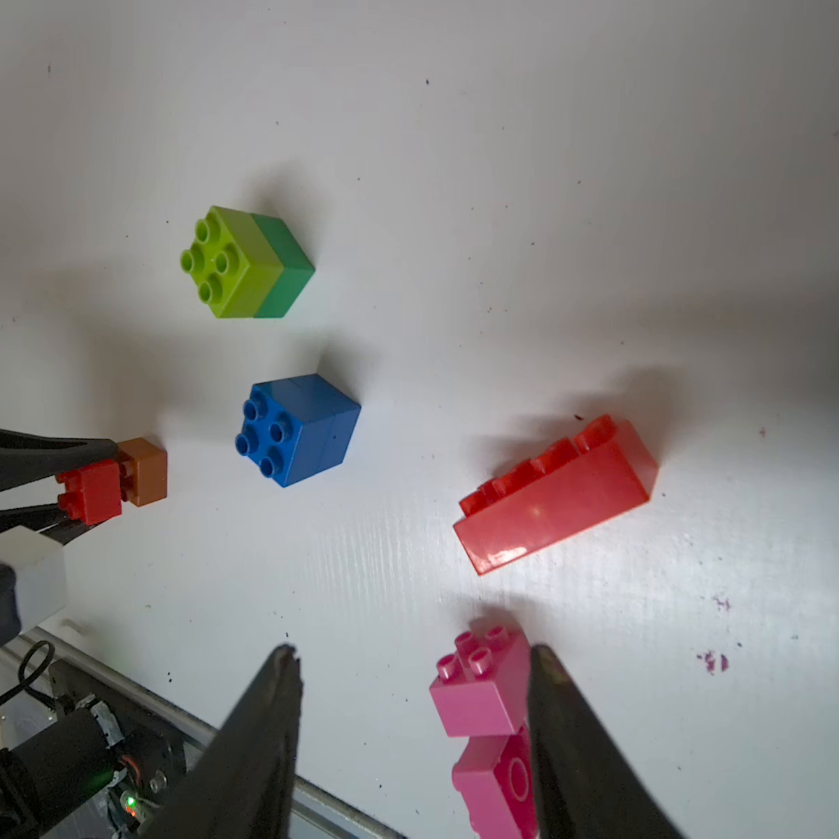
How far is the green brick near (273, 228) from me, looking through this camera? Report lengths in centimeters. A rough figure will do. Approx. 21 cm
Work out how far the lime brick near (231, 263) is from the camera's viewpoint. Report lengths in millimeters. Approx. 191 mm
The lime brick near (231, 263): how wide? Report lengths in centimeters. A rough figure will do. Approx. 3 cm
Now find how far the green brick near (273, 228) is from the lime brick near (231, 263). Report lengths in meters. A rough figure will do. Approx. 0.03 m
